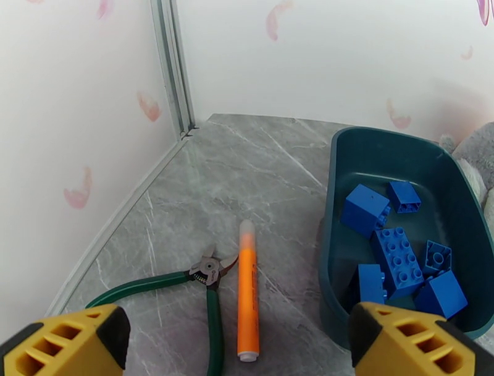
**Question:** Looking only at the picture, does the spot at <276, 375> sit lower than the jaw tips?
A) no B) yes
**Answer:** B

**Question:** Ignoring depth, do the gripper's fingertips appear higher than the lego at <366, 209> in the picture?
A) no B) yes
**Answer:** A

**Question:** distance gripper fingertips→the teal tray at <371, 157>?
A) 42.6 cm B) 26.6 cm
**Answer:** B

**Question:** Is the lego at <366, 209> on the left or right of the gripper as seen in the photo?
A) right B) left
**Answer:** A

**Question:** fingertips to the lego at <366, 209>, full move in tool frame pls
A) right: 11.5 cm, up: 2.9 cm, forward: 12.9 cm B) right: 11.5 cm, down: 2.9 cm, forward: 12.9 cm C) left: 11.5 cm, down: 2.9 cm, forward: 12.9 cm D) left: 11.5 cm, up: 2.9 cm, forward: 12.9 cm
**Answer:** B

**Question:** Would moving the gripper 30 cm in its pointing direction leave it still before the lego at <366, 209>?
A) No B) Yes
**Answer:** A

